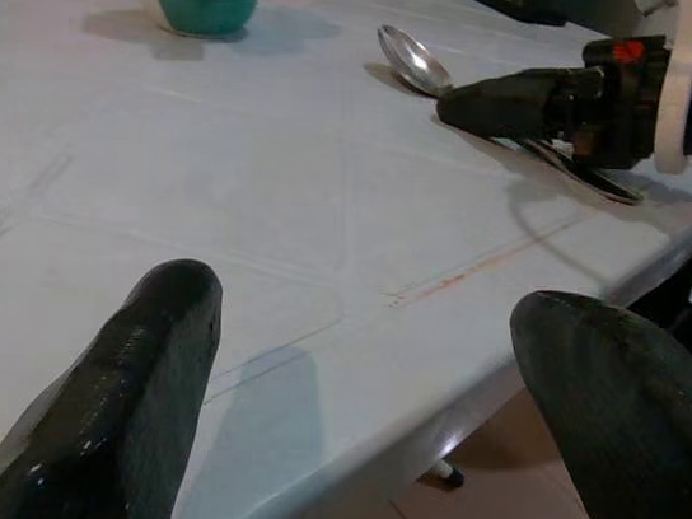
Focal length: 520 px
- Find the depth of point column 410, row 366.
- About 0.150 m from the camera.
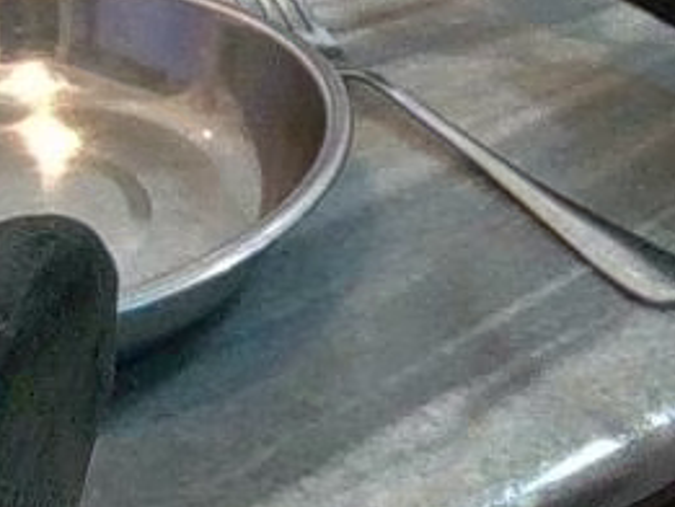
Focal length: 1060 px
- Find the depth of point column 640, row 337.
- About 0.222 m from the camera.
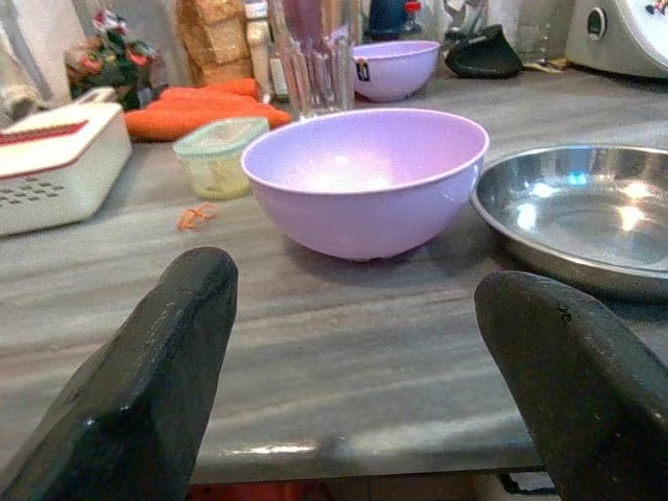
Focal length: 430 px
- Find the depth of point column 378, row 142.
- About 0.294 m from the camera.
